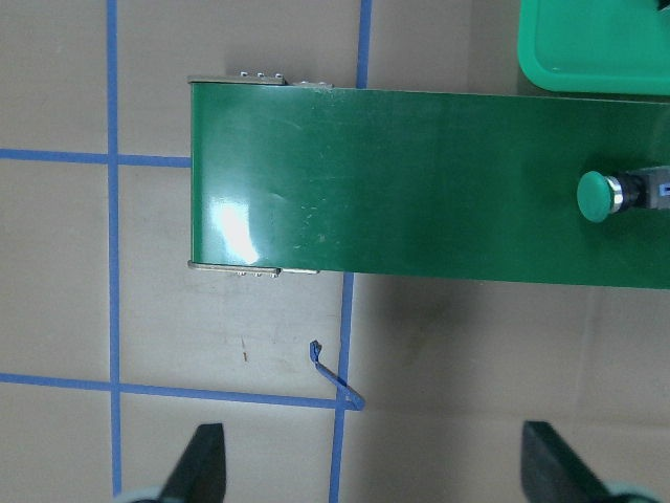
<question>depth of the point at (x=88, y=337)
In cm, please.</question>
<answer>Close to 50.6 centimetres.</answer>
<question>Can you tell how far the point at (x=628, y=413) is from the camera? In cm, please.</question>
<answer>Roughly 49.0 centimetres from the viewpoint.</answer>
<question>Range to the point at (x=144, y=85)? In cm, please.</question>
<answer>It's 46.4 centimetres away.</answer>
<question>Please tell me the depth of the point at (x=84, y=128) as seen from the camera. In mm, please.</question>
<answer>I'd estimate 474 millimetres.</answer>
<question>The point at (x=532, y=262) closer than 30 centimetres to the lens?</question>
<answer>No</answer>
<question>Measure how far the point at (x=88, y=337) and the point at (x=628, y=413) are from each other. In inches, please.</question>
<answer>22.0 inches</answer>
